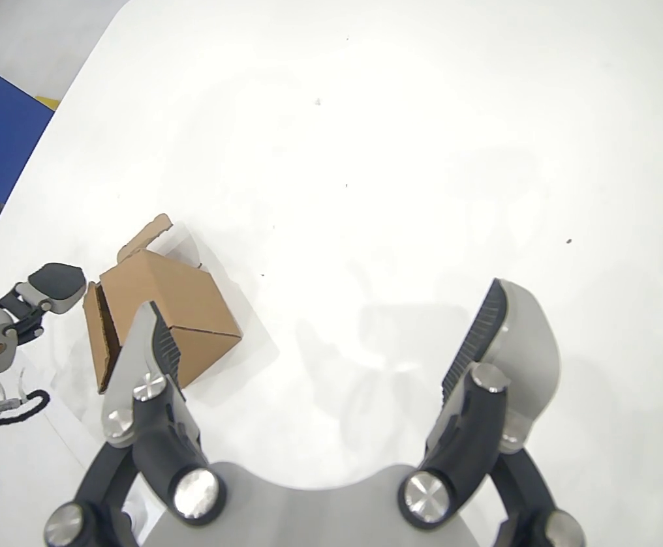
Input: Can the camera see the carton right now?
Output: Yes
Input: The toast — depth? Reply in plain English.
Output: No toast in view, so I can't say.
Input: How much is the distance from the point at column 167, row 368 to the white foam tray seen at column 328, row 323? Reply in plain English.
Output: This photo doesn't show any white foam tray.
